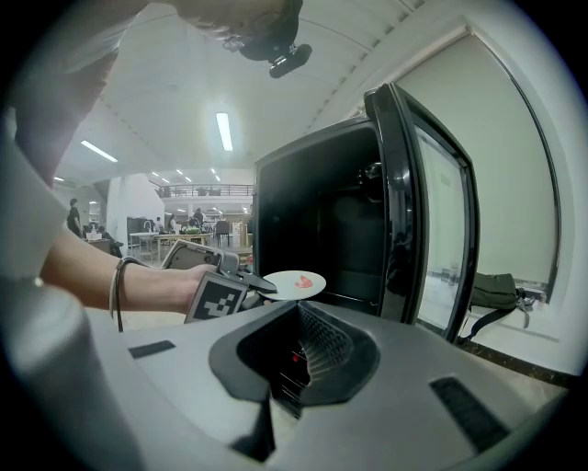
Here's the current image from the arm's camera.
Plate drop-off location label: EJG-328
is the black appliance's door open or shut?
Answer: Open
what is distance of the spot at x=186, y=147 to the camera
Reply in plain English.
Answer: The distance between the lens and the spot at x=186, y=147 is 236.6 cm.
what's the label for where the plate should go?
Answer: The plate should go to EJG-328.
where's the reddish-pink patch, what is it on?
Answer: The reddish-pink patch is on the plate.
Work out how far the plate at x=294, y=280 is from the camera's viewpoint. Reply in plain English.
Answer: The estimated depth of the plate at x=294, y=280 from the camera is 32.6 cm.
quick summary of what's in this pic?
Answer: A fisheye view past a gripper shows a person's hand with a handheld device by a pale plate, in front of a black box-shaped appliance in a large bright room.
